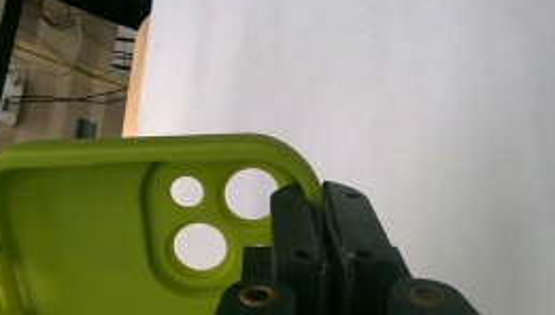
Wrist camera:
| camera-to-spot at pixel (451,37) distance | 236 mm |
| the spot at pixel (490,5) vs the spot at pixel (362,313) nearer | the spot at pixel (362,313) |
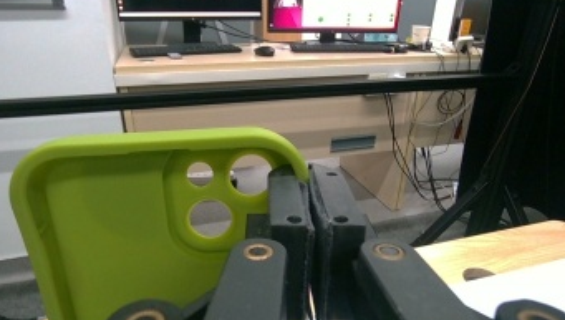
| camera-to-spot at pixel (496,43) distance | 1288 mm |
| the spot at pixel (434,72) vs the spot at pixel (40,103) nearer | the spot at pixel (40,103) |
